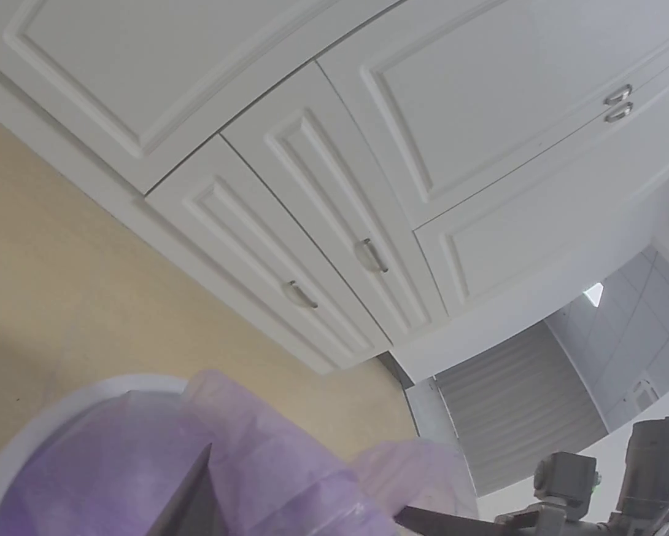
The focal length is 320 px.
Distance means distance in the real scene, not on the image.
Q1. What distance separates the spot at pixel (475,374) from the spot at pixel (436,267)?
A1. 5.950 m

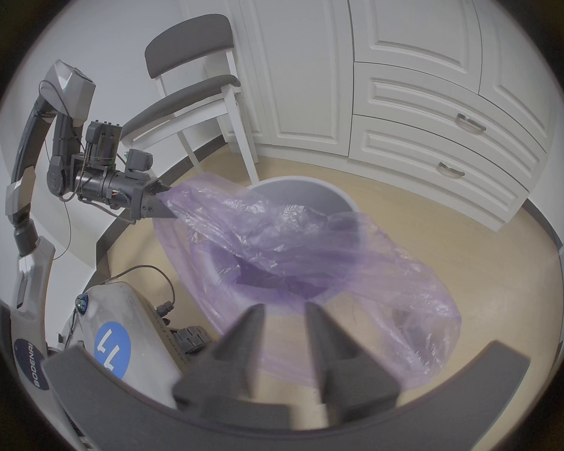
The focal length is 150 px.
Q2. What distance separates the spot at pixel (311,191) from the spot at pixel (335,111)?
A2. 0.430 m

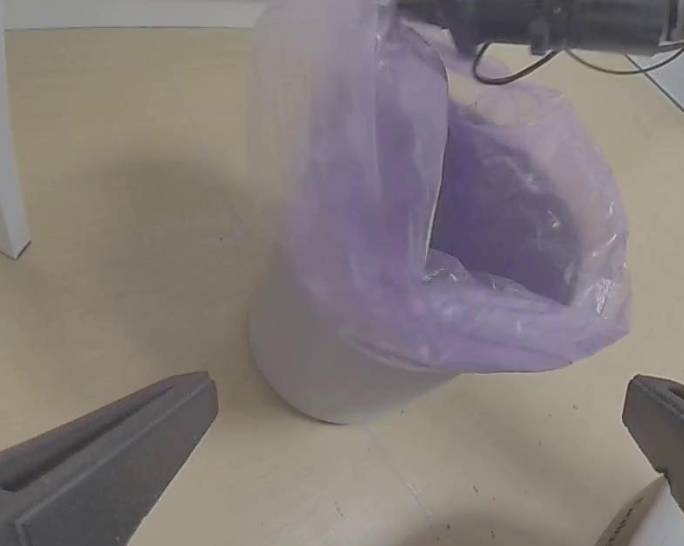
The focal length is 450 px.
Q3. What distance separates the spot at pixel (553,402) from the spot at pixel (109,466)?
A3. 0.560 m

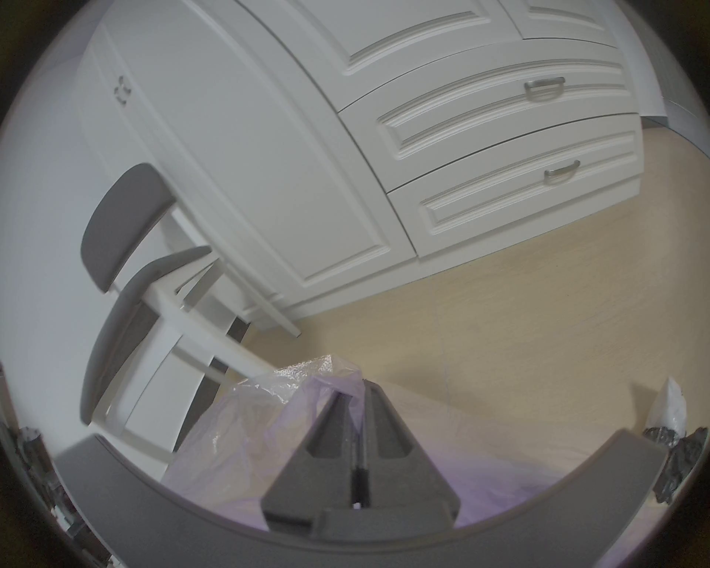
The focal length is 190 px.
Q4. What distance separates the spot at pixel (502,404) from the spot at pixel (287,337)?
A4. 0.694 m

